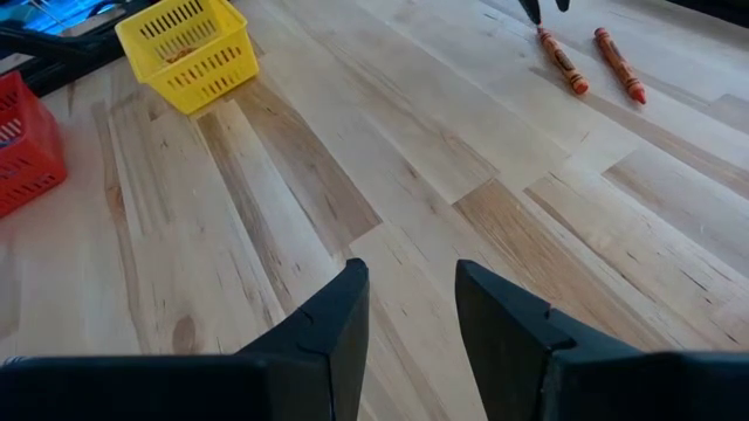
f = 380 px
Relative to the hand, does the orange crayon at column 625, row 74 fall on the left or right? -> Right, judging by the image.
What's the approach-axis offset to the orange crayon at column 625, row 74 from the fingertips? -> Around 211 millimeters forward.
Does the robot need to move its hand up or down, as its camera sees things, to point at the orange crayon at column 625, row 74? -> Camera frame says up.
